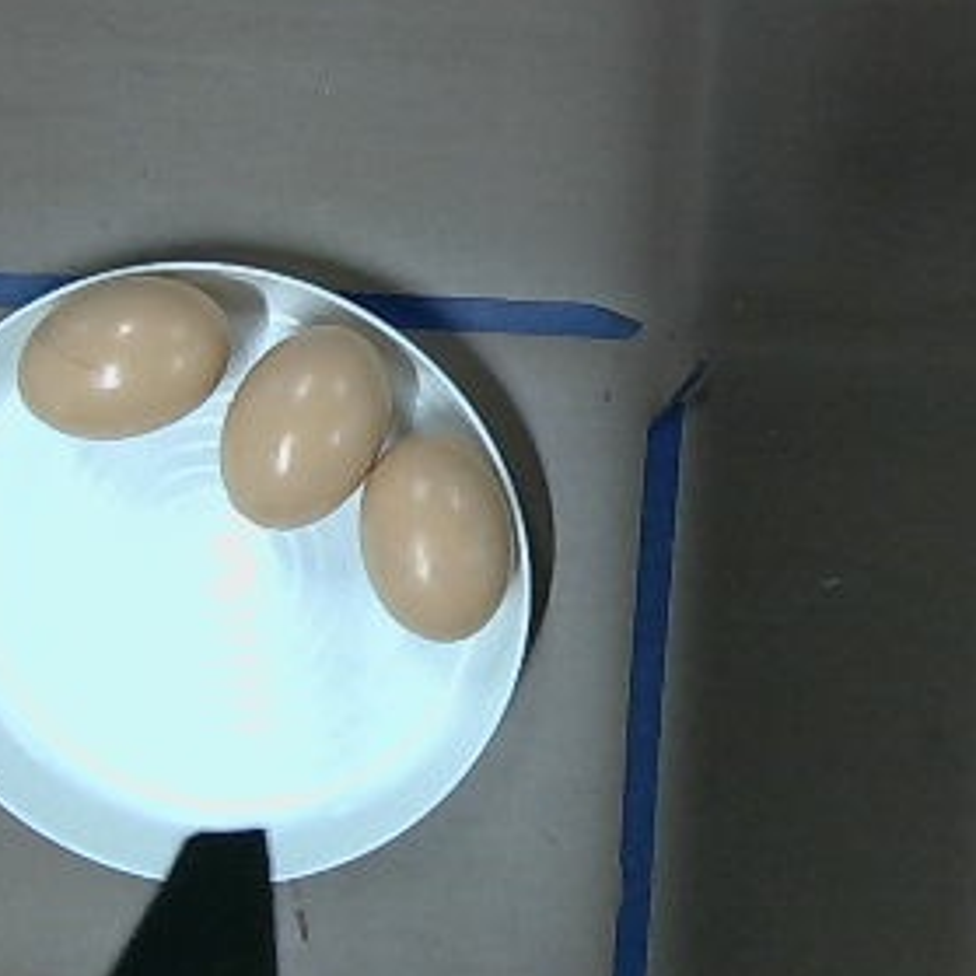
Which way should the camera turn, left or right, for the eggs at pixel (306, 425) to still be visible after whatever is at the centre of the current view has left the frame?
Answer: Left.
For the eggs at pixel (306, 425) to come late in a sideways sweep across the picture, which side should the sweep start on, left or right?
Answer: Right.
